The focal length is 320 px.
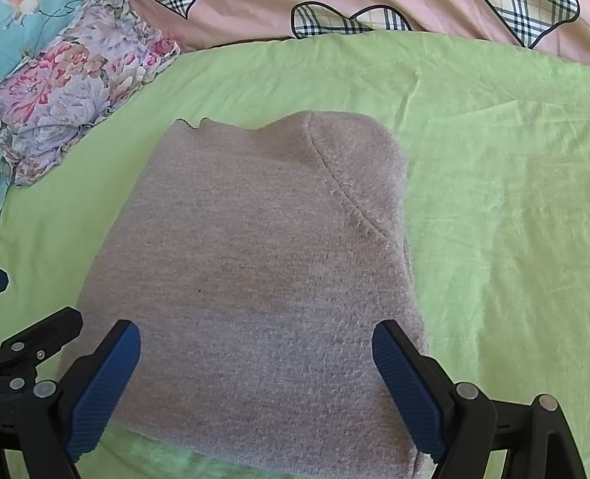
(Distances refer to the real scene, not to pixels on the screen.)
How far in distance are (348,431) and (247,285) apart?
94 millimetres

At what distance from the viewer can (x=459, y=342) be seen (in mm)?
181

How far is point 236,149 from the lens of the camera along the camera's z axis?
0.285m

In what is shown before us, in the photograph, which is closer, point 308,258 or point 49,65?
point 308,258

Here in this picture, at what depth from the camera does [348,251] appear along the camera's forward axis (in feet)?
0.585

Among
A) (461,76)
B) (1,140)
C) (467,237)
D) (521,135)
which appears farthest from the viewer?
(1,140)

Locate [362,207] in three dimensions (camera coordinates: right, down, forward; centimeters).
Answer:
(4.2, -2.0, 19.8)

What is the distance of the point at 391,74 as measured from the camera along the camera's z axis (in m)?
0.363

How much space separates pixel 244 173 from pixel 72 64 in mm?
498

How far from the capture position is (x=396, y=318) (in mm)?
156

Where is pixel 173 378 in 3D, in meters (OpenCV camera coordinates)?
(-0.065, 0.077, 0.158)

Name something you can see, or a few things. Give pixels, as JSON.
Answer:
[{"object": "green sheet", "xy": [548, 204]}]

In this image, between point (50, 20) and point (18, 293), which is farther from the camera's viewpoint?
point (50, 20)

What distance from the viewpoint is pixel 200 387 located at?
6.07 inches

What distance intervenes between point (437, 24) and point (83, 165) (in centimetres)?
58.8

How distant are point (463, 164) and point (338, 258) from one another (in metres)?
0.192

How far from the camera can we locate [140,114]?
0.462 meters

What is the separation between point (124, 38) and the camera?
19.88 inches
